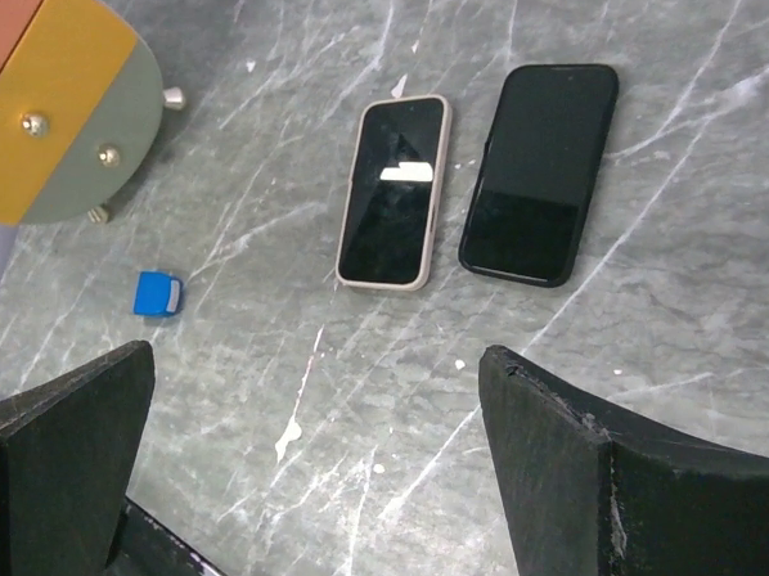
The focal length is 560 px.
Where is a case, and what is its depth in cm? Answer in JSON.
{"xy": [381, 280], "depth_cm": 41.5}
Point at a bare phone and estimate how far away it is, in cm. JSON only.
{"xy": [539, 171], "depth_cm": 37.0}
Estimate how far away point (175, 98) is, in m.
0.576
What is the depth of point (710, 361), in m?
0.307
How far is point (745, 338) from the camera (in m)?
0.301
